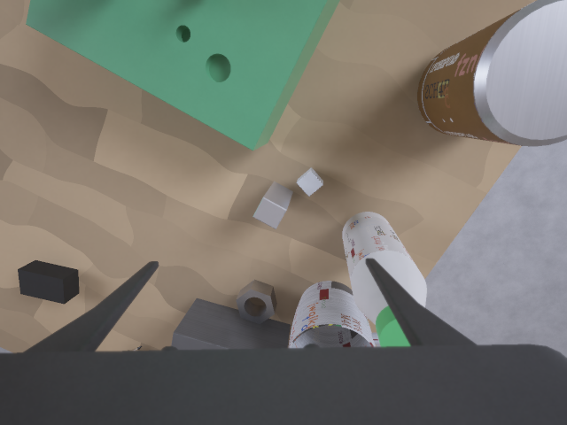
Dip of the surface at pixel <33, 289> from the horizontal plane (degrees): 0 deg
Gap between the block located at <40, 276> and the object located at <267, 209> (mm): 248mm
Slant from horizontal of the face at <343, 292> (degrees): 83 deg
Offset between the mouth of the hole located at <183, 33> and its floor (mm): 9mm
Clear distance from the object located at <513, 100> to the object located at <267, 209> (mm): 133mm
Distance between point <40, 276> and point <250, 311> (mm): 241mm
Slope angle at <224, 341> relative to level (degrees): 90 deg
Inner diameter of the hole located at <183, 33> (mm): 10mm
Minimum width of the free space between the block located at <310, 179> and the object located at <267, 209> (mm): 12mm
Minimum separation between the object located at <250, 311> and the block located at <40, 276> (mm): 198mm
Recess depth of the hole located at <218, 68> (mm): 7mm
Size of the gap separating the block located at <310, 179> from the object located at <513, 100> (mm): 103mm
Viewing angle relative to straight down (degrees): 19 deg
